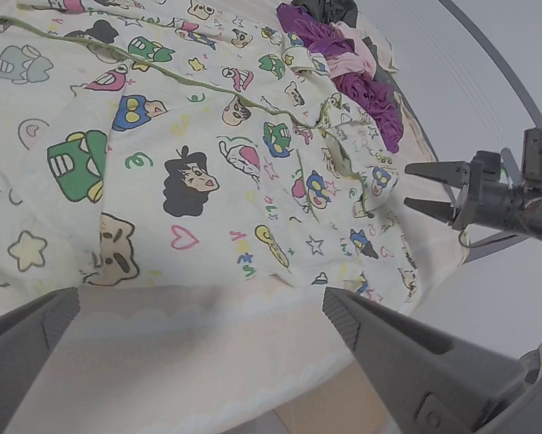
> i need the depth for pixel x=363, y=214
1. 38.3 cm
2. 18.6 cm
1
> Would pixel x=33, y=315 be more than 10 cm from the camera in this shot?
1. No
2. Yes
1
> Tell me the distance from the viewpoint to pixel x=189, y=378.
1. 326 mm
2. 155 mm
2
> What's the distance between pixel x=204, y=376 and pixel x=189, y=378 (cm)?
1.2 cm
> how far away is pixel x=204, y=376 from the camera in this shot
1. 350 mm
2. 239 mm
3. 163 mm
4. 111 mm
3
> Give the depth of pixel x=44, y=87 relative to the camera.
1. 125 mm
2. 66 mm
1
